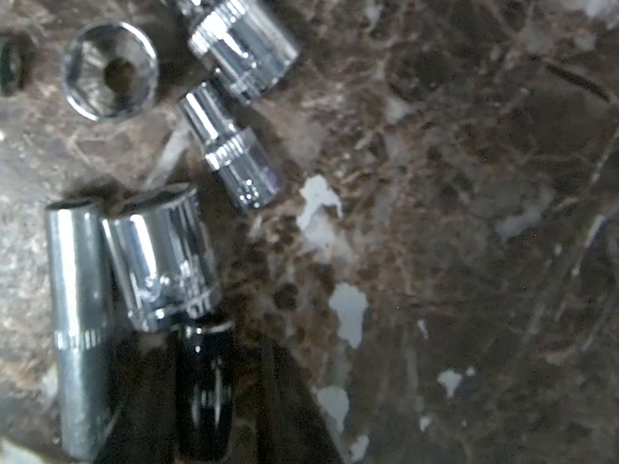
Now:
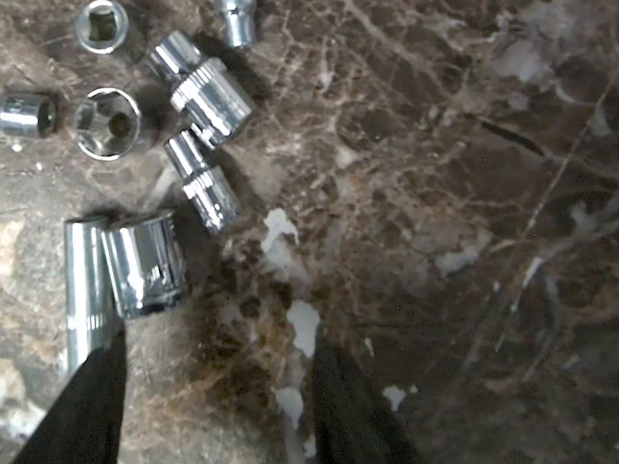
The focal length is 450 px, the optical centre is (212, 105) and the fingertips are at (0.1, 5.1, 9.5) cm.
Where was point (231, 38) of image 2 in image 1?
out of view
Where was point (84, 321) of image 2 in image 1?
[80, 337]
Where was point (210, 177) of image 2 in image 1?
[241, 142]
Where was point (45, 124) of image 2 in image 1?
[8, 77]
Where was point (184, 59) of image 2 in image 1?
out of view
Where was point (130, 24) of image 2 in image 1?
out of view
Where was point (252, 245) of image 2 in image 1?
[287, 221]
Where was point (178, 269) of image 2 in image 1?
[209, 261]
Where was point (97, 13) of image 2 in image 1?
out of view
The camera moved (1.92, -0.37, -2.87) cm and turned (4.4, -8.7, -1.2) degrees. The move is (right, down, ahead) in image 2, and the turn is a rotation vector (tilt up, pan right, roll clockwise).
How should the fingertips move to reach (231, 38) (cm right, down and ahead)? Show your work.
Match in image 1: out of view, so can't triangulate
Depth ~ 11.8 cm
Right of the camera ~ 0.5 cm
Down from the camera ~ -1.6 cm
From the fingertips = (right, down, depth) - fingertips = (0.5, -1.6, 11.8) - (0.1, 5.1, 9.5) = (0.4, -6.7, 2.3) cm
Between the fingers? no
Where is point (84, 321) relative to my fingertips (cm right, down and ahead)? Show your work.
Match in image 1: (80, 337)
Lens distortion: small
Without the rotation = (80, 337) rotated by (-4.4, 8.7, 1.2) degrees = (142, 372)
Shift in x = 142 - 84 = 58 px
Pixels from centre = 142 - 212 = -70 px
Depth = (focal length * move right - pixels from centre * move ahead) / shift = (450 * 1.92 - (-70) * (-2.87)) / 58 = (864 - 200.9) / 58 = 663.1 / 58 = 11.4 cm
Right of the camera ~ -3.2 cm
Down from the camera ~ 5.1 cm
From the fingertips = (right, down, depth) - fingertips = (-3.2, 5.1, 11.4) - (0.1, 5.1, 9.5) = (-3.3, 0.0, 1.9) cm
Between the fingers? no
